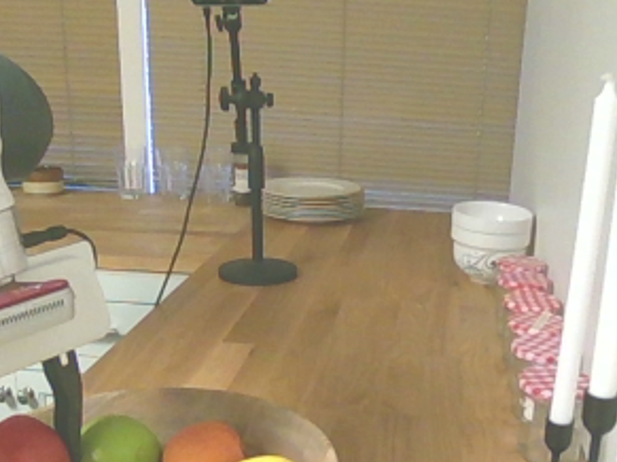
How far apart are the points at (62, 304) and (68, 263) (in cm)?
3.2
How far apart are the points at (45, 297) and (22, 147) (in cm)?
12.6
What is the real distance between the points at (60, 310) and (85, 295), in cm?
2.4
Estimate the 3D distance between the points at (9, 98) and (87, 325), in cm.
18.6
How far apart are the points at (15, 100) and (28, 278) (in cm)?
14.5
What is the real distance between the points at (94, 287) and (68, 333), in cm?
4.2
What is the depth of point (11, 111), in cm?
64.4
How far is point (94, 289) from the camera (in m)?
0.66
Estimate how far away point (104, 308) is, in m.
0.67
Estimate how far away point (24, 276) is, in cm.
61.4
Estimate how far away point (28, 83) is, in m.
0.66
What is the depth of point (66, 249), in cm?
65.3
